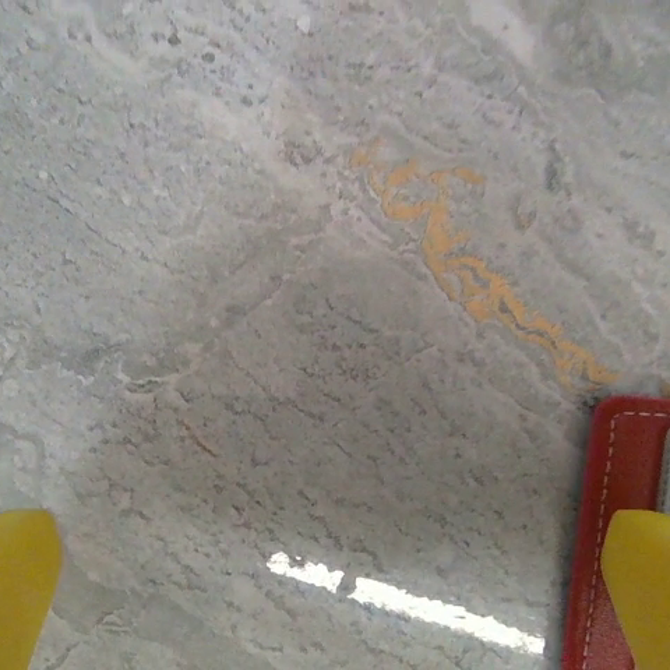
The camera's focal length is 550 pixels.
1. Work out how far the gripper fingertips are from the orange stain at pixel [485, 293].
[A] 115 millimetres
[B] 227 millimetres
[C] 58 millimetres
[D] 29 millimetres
C
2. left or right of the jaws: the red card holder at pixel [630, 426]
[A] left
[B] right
B
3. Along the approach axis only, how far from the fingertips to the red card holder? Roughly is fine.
23 millimetres.
